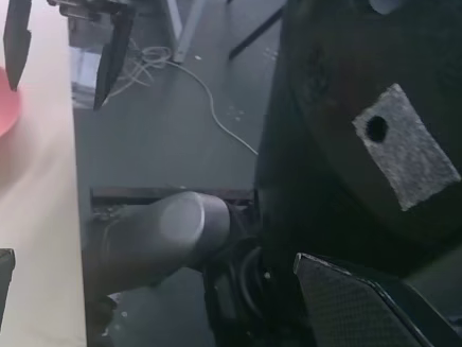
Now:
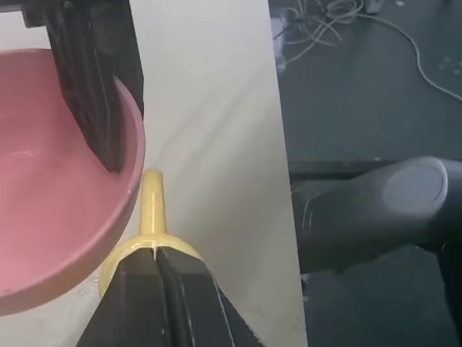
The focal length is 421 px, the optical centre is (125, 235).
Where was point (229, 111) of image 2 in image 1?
[26, 145]
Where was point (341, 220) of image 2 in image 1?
[130, 245]
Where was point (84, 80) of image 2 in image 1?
moved
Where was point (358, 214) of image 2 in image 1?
[143, 241]
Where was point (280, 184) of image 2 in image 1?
[69, 214]
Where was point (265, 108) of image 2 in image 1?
[59, 144]
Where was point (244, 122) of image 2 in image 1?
[39, 156]
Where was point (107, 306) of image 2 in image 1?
on the gripper
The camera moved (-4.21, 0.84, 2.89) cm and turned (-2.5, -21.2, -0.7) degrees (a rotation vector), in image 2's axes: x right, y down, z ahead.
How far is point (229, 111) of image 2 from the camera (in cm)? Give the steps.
Match in image 1: (26, 145)
Lens distortion: small
Without the rotation = (26, 145) rotated by (2.5, 21.2, 0.7) degrees = (185, 127)
Shift in x = 185 - 229 = -44 px
Pixels from centre = 185 - 125 = 60 px
Depth = (focal length × move right - pixels from centre × move ahead) / shift = (421 × (-4.21) - 60 × 2.89) / (-44) = (-1772.41 - 173.4) / (-44) = -1945.81 / (-44) = 44.2 cm
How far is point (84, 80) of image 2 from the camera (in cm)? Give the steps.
Match in image 1: it moved, so can't triangulate
Estimated depth ≈ 16.6 cm
